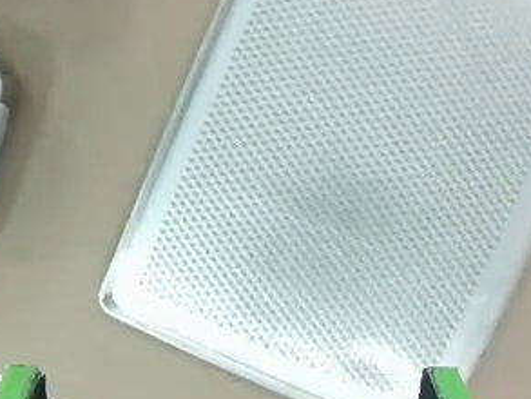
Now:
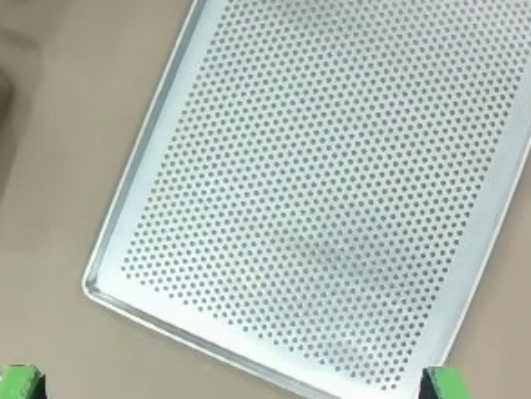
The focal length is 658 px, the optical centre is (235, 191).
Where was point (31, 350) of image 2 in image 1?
[40, 356]
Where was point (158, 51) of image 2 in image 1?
[179, 56]
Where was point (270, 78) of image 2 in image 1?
[299, 90]
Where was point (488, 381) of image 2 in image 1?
out of view
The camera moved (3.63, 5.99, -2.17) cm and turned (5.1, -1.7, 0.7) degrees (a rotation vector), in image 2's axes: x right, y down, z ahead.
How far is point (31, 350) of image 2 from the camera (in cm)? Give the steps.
In image 1: (40, 356)
Lens distortion: too large to triangulate
Depth ~ 57.8 cm
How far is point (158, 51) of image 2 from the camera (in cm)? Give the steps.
In image 1: (179, 56)
Lens distortion: small
Corrected for the turn = (179, 56) rotated by (-5.1, 1.7, -0.7) degrees = (198, 117)
Parallax in y = 117 - 51 = 66 px
Pixels from centre = 117 - 191 = -74 px
Depth = (focal length * move down - pixels from centre * move ahead) / parallax = (658 * 5.99 - (-74) * (-2.17)) / 66 = (3941.42 - 160.58) / 66 = 3780.84 / 66 = 57.3 cm
